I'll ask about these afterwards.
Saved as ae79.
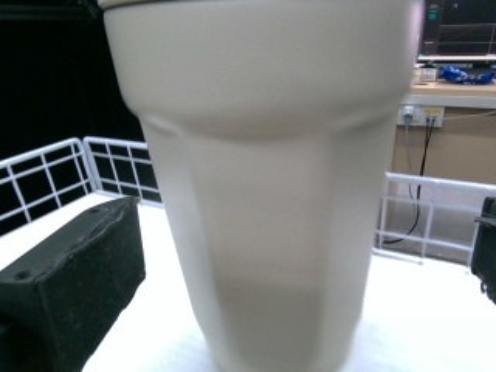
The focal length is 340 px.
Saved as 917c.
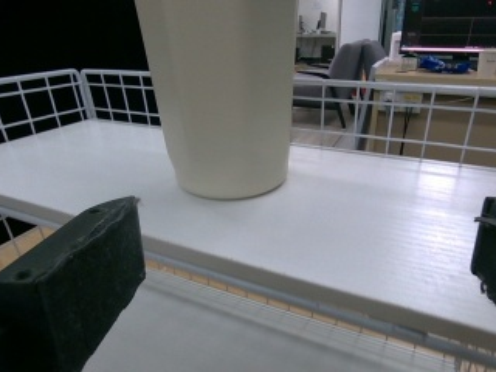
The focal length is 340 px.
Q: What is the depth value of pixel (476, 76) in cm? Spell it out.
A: one hundred thirty centimetres
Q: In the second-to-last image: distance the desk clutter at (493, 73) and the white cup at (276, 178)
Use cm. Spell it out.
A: one hundred sixty-nine centimetres
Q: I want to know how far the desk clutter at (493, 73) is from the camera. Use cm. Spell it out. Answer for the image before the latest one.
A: one hundred thirty-three centimetres
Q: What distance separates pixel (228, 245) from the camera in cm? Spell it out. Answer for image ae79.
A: ten centimetres
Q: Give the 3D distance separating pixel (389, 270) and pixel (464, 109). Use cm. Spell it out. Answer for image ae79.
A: one hundred thirty-five centimetres
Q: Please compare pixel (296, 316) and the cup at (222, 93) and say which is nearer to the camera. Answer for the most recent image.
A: the cup at (222, 93)
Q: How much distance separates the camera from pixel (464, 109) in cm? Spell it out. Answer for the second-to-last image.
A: one hundred twenty-four centimetres
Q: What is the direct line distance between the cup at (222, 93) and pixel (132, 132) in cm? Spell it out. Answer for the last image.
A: nineteen centimetres
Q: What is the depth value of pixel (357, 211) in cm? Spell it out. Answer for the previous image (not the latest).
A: ten centimetres
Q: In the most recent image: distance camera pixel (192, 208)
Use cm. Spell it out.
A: eighteen centimetres
